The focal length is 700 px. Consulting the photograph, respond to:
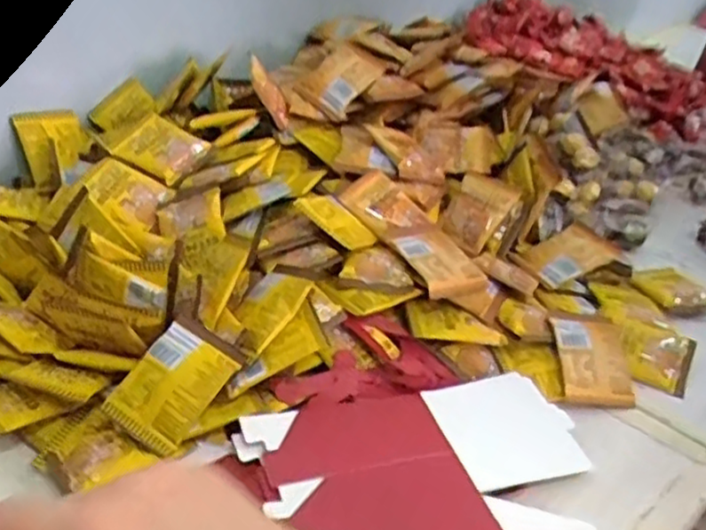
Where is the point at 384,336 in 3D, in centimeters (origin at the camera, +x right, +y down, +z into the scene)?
(2.9, 6.5, 63.4)

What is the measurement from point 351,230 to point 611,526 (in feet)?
1.07

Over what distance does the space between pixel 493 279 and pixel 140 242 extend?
0.33 m

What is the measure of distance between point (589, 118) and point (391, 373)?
55.5cm

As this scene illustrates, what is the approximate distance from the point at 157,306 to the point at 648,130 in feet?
2.83

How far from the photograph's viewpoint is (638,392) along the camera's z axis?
62.9cm

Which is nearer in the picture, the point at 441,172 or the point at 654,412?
the point at 654,412

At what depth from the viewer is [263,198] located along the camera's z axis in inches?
26.01

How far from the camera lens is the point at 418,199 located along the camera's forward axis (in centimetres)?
73.7

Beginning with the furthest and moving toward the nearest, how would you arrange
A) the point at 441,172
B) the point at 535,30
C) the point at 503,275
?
1. the point at 535,30
2. the point at 441,172
3. the point at 503,275

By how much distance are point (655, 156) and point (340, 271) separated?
0.62 meters

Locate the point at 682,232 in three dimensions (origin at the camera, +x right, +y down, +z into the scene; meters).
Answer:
(0.423, -0.042, 0.902)

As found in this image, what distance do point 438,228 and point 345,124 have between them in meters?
0.18

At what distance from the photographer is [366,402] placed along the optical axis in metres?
0.57

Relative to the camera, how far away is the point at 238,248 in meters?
0.60

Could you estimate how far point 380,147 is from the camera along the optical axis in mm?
770

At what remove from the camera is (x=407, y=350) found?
0.63 meters

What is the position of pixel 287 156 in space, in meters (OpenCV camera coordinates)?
(-0.073, -0.120, 0.778)

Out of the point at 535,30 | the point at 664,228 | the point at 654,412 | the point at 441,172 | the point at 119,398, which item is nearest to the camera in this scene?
the point at 119,398

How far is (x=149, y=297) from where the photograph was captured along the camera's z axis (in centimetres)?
57.2

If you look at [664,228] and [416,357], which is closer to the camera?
[416,357]

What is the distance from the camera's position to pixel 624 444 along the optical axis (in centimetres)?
57.8
